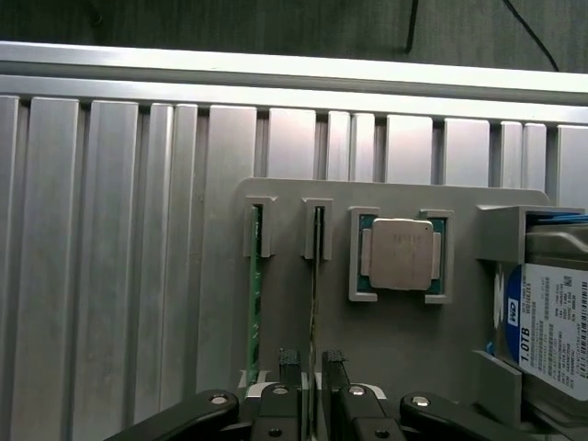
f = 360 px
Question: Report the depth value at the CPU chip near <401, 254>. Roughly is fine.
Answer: The camera is 22 centimeters from the CPU chip near <401, 254>.

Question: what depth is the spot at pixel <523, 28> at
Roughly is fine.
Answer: Maybe 114 centimeters.

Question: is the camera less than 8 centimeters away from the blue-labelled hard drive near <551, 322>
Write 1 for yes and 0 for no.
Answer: 0

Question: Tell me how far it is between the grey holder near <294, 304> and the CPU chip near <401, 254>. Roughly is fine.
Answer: The distance is about 7 centimeters.

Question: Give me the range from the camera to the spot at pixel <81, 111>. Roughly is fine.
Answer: That's 24 centimeters.

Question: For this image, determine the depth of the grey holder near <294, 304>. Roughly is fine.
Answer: It's 23 centimeters away.

